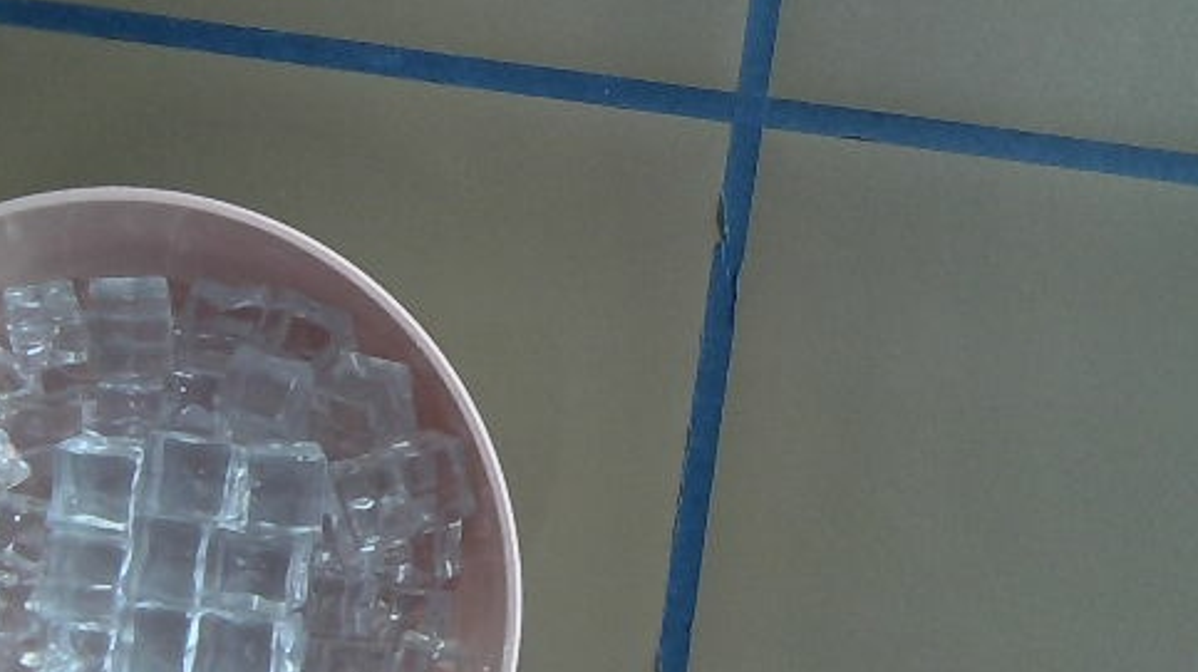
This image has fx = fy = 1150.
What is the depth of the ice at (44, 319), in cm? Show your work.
Physical span ≈ 2.3 cm
Edges: (38, 284), (53, 364)
Span in pixels = √((53 - 38)² + (364 - 284)²) = 81 px
Depth = focal length × physical span / span in pixels = 1150 × 2.3 / 81 = 32.7 cm
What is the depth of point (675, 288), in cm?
37.8
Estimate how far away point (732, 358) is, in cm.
37.8
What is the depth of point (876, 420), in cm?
37.7
